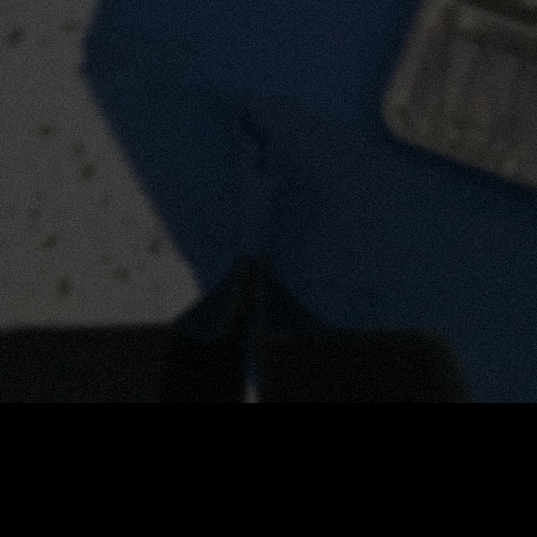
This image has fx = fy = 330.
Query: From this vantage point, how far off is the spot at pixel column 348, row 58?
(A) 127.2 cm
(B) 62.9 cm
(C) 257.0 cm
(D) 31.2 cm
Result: D
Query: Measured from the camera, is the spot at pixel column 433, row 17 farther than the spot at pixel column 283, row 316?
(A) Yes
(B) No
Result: A
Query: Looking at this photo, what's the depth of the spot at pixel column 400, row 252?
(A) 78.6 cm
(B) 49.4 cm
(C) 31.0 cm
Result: C
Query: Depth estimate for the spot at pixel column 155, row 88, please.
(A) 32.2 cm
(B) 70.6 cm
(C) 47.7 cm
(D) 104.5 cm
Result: A
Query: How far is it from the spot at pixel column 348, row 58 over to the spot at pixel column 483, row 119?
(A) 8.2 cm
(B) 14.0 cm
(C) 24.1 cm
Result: B
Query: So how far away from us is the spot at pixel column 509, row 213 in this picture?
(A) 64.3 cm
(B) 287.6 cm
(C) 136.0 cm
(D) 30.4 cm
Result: D
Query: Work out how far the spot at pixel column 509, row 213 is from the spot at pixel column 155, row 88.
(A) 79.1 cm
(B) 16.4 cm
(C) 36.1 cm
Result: C
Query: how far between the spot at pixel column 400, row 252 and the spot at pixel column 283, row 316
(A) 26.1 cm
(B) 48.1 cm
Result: A
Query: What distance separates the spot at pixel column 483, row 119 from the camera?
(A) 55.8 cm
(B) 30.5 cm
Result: B
